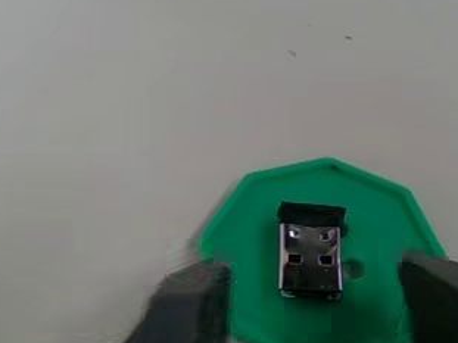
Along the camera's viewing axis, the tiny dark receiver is 12 centimetres out.
